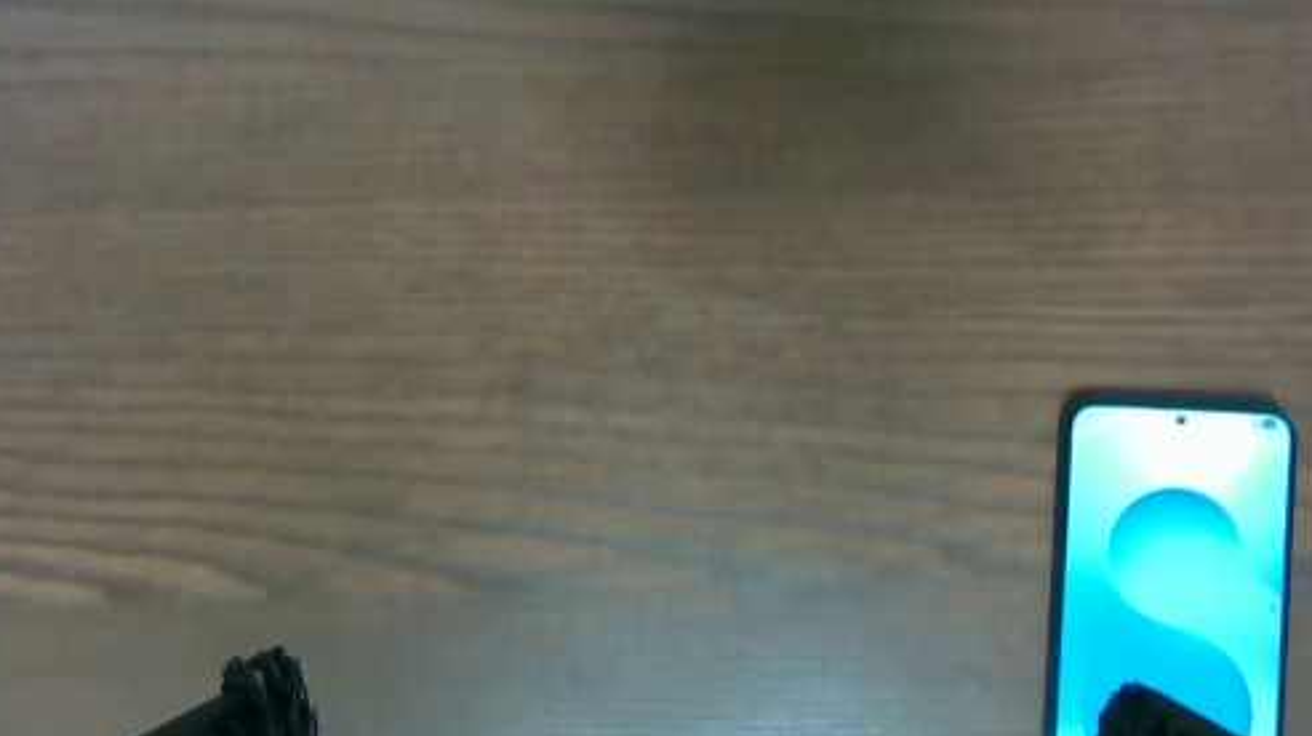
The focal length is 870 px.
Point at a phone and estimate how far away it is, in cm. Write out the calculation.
Location: (1169, 596)
Edges: (1052, 626), (1286, 638)
Apparent size = √((1286 − 1052)² + (638 − 626)²) = 234 px
Actual size ≈ 7.6 cm
Depth = focal length × actual size ÷ apparent size = 870 × 7.6 ÷ 234 = 28.3 cm
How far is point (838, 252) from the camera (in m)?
0.307
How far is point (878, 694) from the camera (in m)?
0.302
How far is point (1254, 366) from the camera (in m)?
0.298
